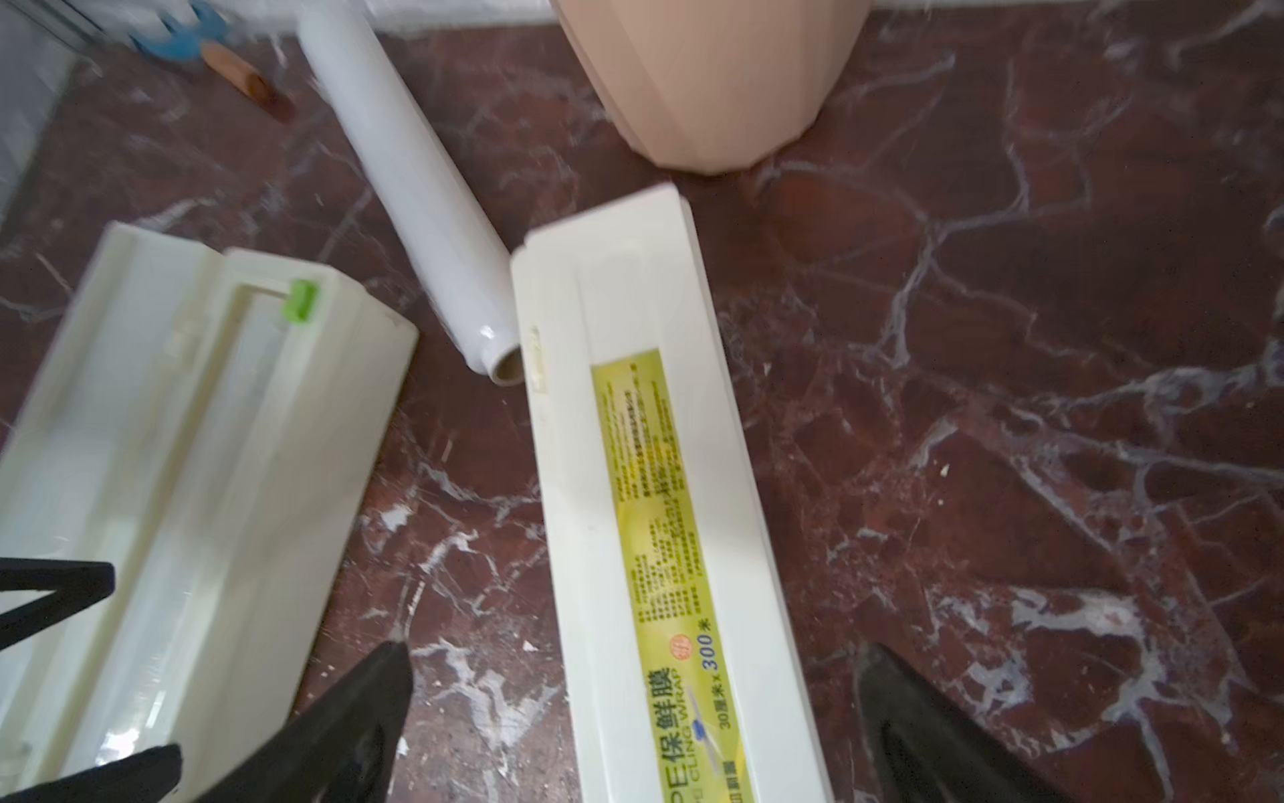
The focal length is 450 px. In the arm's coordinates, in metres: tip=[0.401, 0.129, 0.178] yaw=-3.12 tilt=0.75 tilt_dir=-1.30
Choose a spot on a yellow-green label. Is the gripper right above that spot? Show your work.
Yellow-green label: pixel (660, 529)
Going straight down, the gripper lands at: (675, 608)
Error right in the picture ≈ -0.005 m
Error up in the picture ≈ 0.026 m
Picture right, in the arm's axes = (cos(yaw), sin(yaw)) = (cos(-3.12), sin(-3.12)) = (-1.000, -0.022)
Picture up, in the arm's axes = (-sin(yaw), cos(yaw)) = (0.022, -1.000)
Move = error right × picture right + error up × picture up = -0.005 × (-1.000, -0.022) + 0.026 × (0.022, -1.000) = (0.006, -0.026) m
Target = tip + move = (0.401, 0.129) + (0.006, -0.026) = (0.407, 0.103) m
Distance to move = √(0.006² + (-0.026)²) = 0.027 m
Lined up (within 0.02 m)? 0.027 ≥ 0.02, so no
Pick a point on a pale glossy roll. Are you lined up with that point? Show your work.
Pale glossy roll: pixel (416, 199)
Going straight down, the gripper lands at: (675, 608)
Error right in the picture ≈ -0.167 m
Error up in the picture ≈ 0.219 m
Picture right, in the arm's axes = (cos(yaw), sin(yaw)) = (cos(-3.12), sin(-3.12)) = (-1.000, -0.022)
Picture up, in the arm's axes = (-sin(yaw), cos(yaw)) = (0.022, -1.000)
Move = error right × picture right + error up × picture up = -0.167 × (-1.000, -0.022) + 0.219 × (0.022, -1.000) = (0.172, -0.215) m
Target = tip + move = (0.401, 0.129) + (0.172, -0.215) = (0.573, -0.086) m
Distance to move = √(0.172² + (-0.215)²) = 0.275 m
Lined up (within 0.02 m)? 0.275 ≥ 0.02, so no
